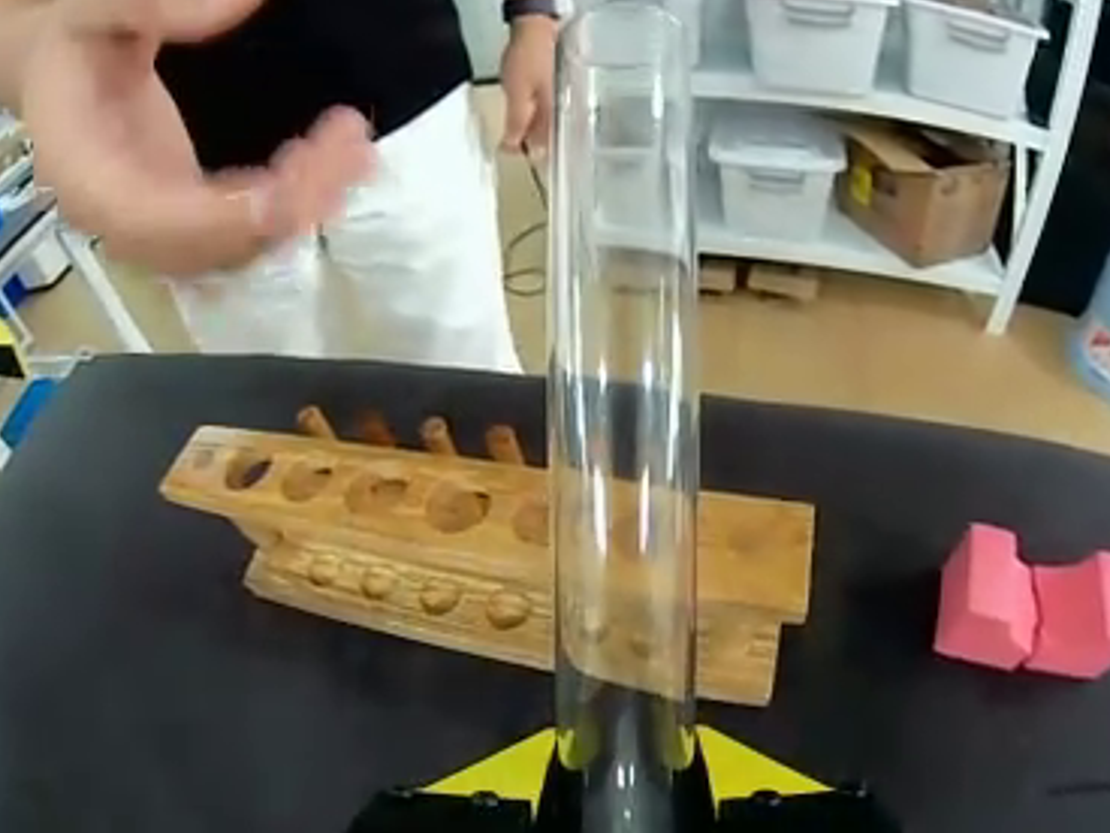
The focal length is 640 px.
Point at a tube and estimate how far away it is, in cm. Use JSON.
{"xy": [619, 140], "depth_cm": 8.7}
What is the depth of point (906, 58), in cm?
97.6
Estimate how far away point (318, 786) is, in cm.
21.5
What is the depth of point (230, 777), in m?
0.214
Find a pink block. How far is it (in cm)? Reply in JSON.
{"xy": [990, 614], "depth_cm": 21.0}
